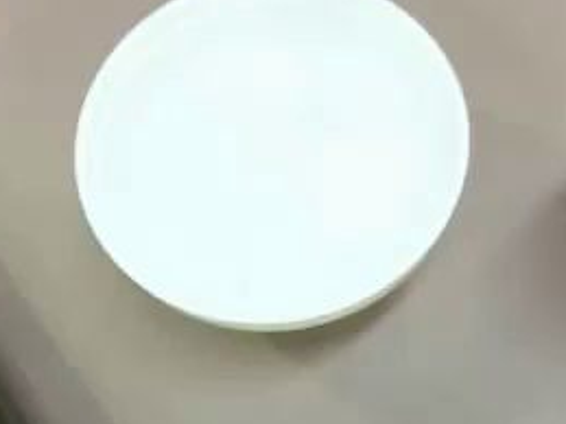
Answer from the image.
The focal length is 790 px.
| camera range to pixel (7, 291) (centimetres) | 25 |
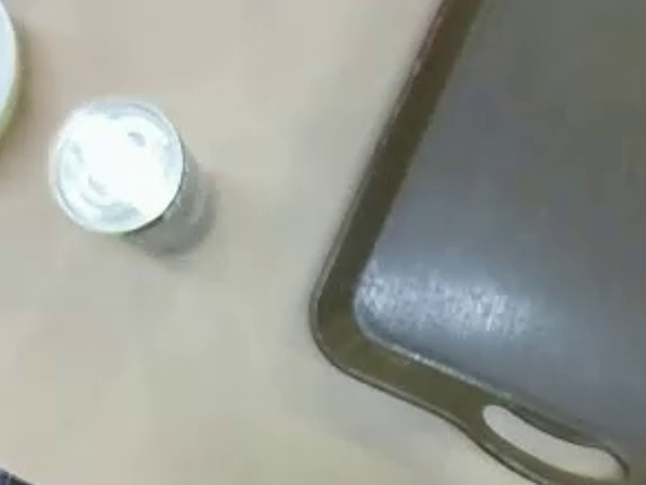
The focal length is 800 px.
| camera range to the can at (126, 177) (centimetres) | 30 |
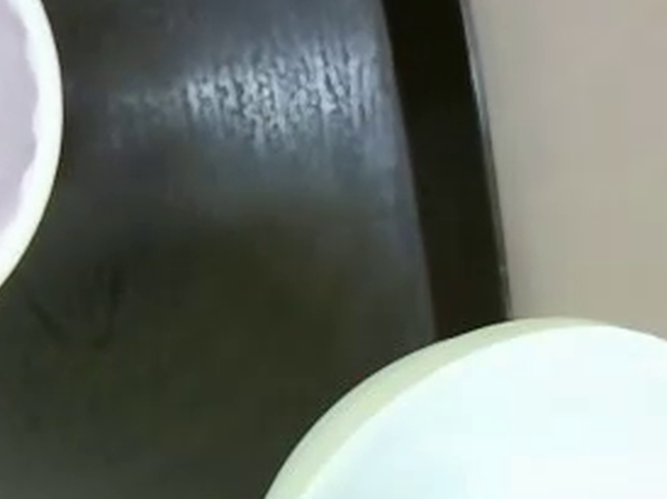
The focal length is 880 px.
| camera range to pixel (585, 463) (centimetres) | 15 |
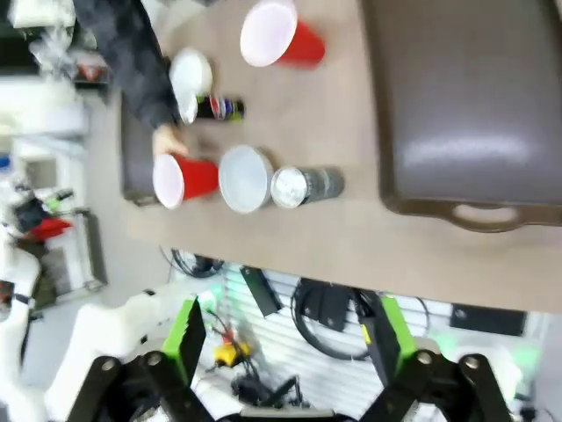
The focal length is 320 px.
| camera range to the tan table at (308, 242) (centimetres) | 53 |
